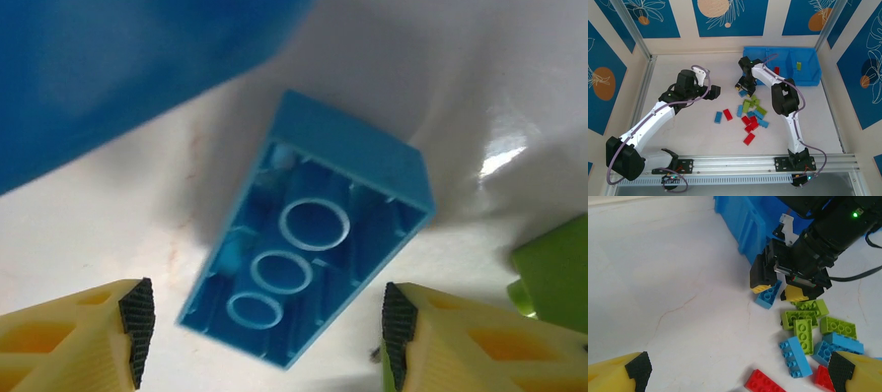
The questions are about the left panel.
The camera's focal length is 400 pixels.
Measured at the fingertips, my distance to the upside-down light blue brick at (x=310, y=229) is 0.023 m.
